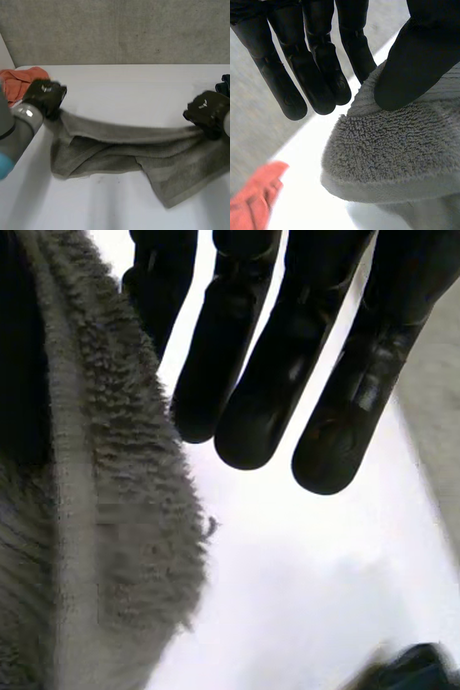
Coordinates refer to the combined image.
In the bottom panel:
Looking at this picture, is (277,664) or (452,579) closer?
(277,664)

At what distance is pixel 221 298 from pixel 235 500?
24.9 centimetres

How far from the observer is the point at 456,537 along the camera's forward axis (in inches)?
25.86

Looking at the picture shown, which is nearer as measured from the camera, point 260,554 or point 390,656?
point 260,554

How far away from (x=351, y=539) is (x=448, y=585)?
0.215 metres

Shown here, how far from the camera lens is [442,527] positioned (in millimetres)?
658

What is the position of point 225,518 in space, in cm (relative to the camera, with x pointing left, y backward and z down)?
(0.4, -35.7, 4.2)

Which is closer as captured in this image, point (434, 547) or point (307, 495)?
point (307, 495)

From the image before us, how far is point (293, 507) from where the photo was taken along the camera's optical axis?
0.422 meters

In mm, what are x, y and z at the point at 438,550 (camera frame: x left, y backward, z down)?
(-251, -625, 111)

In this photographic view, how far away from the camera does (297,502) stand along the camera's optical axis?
0.428 metres

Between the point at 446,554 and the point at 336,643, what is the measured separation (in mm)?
302

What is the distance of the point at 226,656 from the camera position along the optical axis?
315 millimetres

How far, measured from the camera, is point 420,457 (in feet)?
2.222

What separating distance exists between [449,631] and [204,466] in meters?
0.389

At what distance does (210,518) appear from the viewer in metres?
0.344

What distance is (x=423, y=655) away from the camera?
0.384 m
